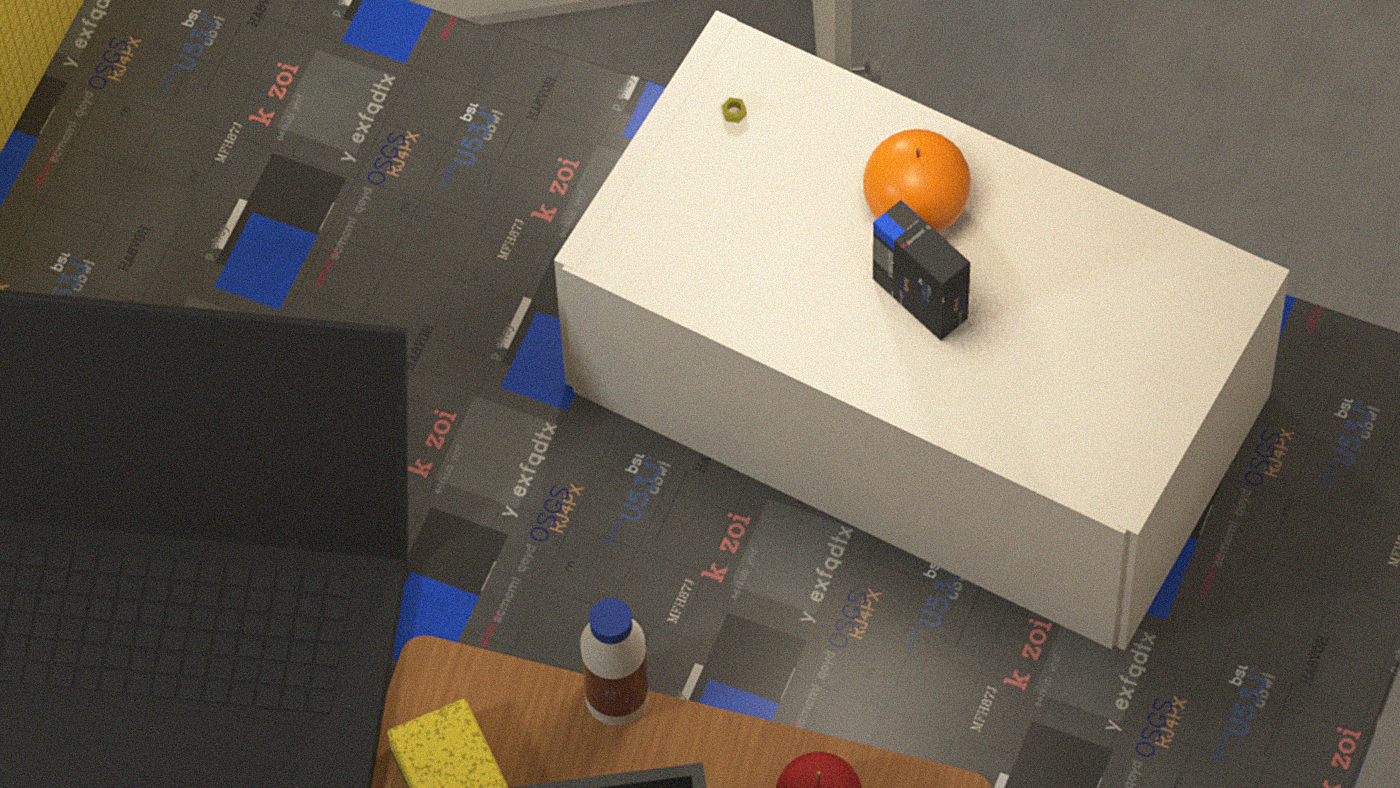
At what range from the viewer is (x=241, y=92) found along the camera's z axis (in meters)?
4.003

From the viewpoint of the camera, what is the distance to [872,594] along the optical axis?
3.782 metres

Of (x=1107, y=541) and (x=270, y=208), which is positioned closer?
(x=1107, y=541)

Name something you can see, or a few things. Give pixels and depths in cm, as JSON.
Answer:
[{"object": "bottle", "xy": [614, 664], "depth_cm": 364.8}, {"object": "nut", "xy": [732, 104], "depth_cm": 376.6}]

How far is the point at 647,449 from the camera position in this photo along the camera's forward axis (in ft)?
12.612

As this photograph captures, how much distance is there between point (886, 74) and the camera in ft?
16.458

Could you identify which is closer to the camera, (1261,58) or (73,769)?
(73,769)

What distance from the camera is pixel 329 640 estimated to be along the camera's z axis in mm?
3756

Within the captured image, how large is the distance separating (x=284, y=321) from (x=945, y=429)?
476 millimetres

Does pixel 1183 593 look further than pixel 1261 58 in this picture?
No

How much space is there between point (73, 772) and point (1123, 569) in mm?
768

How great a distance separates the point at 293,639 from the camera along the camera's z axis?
3.758 m

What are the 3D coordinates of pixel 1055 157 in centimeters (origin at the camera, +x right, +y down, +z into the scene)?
(34.3, -22.8, 496.7)

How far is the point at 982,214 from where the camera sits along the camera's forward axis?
12.211ft

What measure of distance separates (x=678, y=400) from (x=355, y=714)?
0.331 metres

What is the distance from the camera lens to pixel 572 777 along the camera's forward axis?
12.183ft

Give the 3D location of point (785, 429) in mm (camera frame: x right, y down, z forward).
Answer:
(62, 26, 3736)

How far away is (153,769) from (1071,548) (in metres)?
0.678
